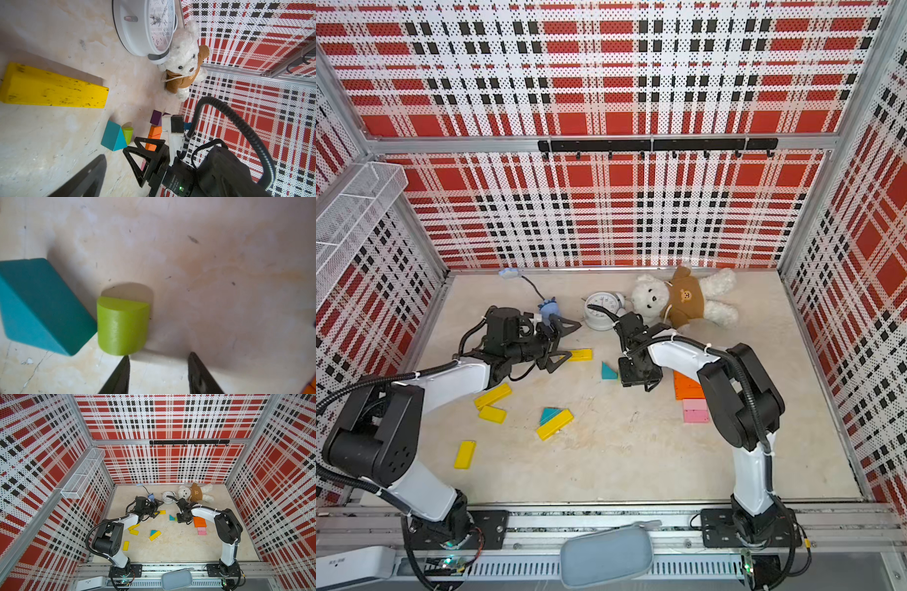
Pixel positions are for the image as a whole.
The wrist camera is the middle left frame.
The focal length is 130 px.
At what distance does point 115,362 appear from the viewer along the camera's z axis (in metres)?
0.105

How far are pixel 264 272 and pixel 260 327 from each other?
0.035 meters

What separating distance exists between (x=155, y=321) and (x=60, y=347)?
0.193 ft

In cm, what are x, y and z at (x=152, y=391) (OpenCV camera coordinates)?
(-0.5, 7.7, 11.1)

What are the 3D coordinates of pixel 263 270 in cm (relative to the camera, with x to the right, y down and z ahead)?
(6.3, -1.4, 7.7)

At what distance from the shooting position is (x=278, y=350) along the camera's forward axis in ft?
0.297

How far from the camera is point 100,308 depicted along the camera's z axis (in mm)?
78

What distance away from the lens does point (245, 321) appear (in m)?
0.087

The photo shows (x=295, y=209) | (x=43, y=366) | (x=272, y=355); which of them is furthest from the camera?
(x=43, y=366)

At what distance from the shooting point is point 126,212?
0.075 m

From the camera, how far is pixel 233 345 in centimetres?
9.3

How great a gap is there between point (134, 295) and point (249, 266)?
74 millimetres

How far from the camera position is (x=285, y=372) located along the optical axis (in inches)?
3.73

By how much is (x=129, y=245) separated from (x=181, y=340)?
7.2 centimetres

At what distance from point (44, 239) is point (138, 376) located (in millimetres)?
118

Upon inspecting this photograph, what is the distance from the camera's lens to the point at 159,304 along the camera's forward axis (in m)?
0.089

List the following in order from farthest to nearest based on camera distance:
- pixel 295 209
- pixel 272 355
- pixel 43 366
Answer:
pixel 43 366
pixel 272 355
pixel 295 209

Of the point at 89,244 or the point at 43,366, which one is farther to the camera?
the point at 43,366

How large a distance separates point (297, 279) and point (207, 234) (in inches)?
2.33

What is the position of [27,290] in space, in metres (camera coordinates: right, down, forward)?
(-0.073, -0.003, 0.069)

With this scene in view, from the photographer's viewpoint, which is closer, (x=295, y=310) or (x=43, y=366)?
(x=295, y=310)

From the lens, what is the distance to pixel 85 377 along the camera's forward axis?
114 mm
